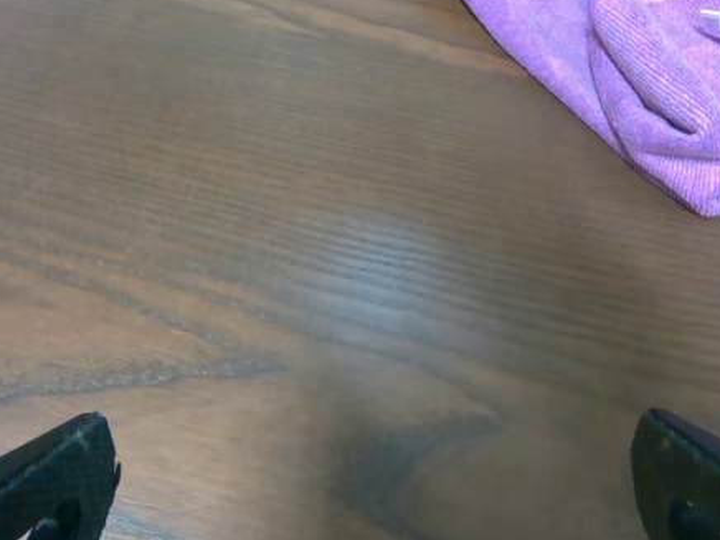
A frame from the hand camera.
### Between the spot at (554,66) and the spot at (656,289), what's closest to the camera? Tell me briefly.
The spot at (656,289) sits closer.

### Depth reading at the spot at (567,430)? No need to be exact. Tell me briefly.
Looks like 0.19 m.

### Find the depth of the spot at (648,321). No need to be exact. Tell me briefly.
Maybe 0.22 m.

### Estimate the distance between the camera and the spot at (469,324). No need to be exact. Tell me briefly.
It's roughly 0.21 m from the lens.

### How far away does the spot at (567,383) sit from the point where this was shot? No need to be exact. Tell me briefly.
0.20 m.

### At what distance from the camera does the spot at (478,341) appear? No need to be exact. Tell me briefly.
The camera is 0.21 m from the spot at (478,341).

### How far is the spot at (554,66) away from the spot at (648,321)? No need to be exact. Tell me briefly.
About 0.14 m apart.

